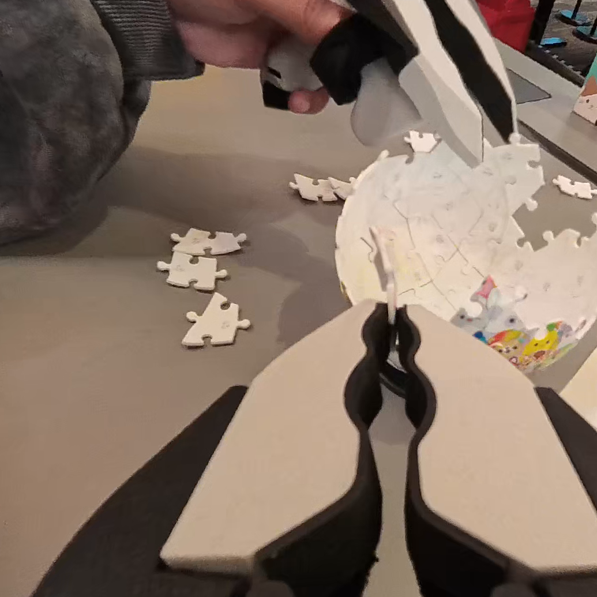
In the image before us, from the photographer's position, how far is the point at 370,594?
176mm

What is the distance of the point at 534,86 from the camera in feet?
1.826

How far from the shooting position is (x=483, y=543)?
2.28 inches

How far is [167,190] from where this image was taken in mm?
370

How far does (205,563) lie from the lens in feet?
0.207

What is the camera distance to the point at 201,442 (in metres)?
0.084

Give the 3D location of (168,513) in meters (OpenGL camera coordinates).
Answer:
(-0.018, -0.032, -0.071)

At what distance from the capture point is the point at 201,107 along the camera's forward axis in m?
0.460

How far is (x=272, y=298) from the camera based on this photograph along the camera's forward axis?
11.62 inches

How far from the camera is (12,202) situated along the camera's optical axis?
0.312m
